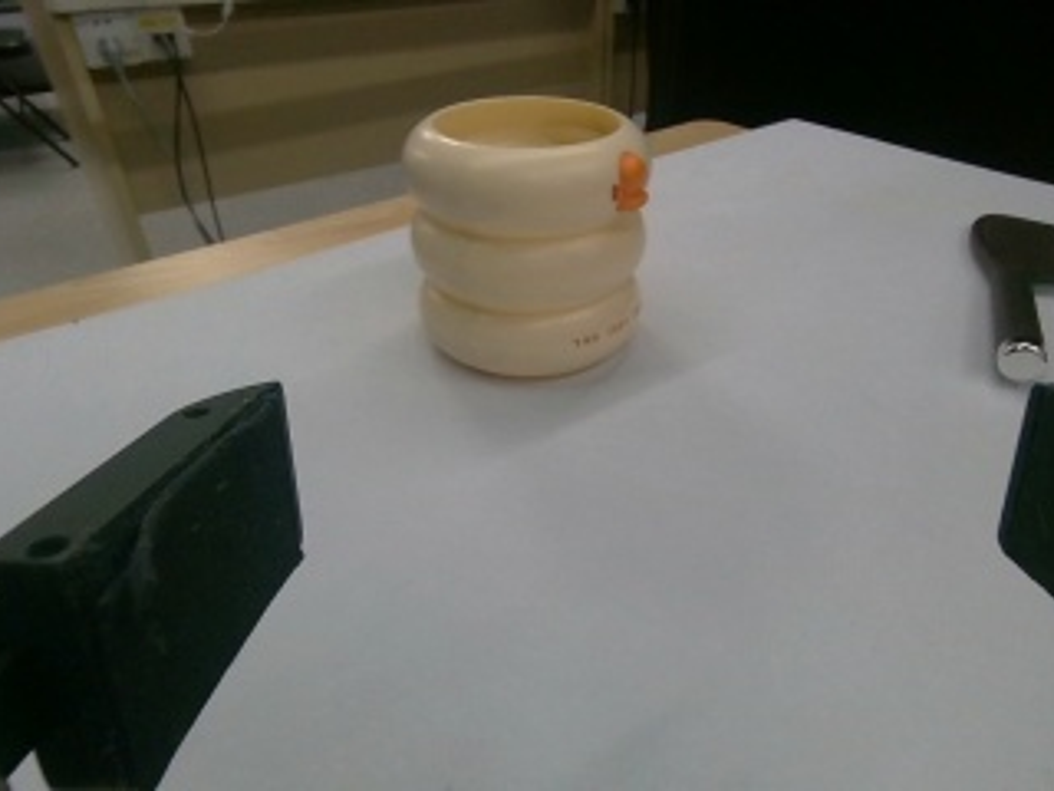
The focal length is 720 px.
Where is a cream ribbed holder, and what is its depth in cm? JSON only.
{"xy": [528, 166], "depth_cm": 26.2}
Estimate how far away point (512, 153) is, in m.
0.262
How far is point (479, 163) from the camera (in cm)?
26.4
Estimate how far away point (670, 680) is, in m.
0.200
